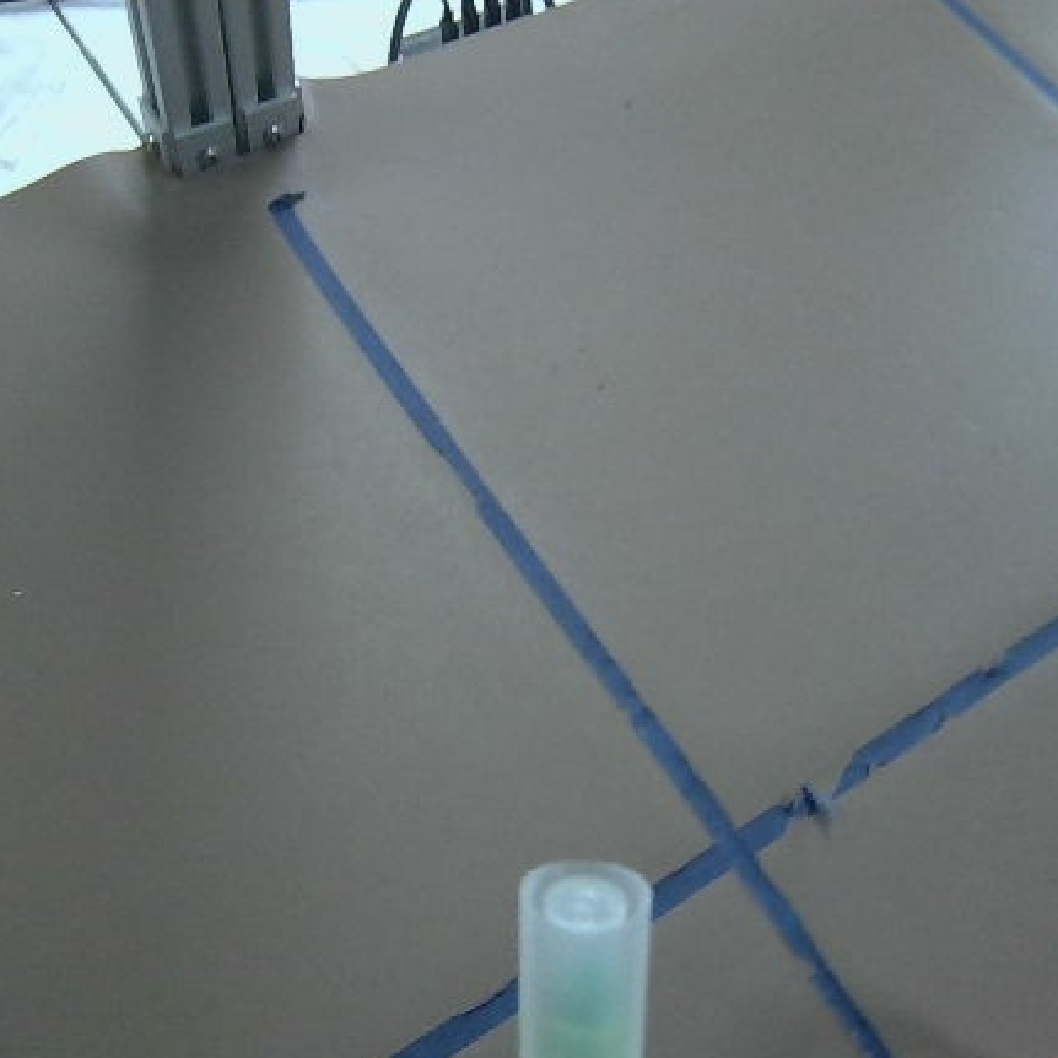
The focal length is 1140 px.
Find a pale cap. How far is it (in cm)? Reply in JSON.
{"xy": [585, 980], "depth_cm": 14.8}
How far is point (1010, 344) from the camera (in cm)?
57.8
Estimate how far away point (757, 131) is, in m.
0.65
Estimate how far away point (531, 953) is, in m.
0.15
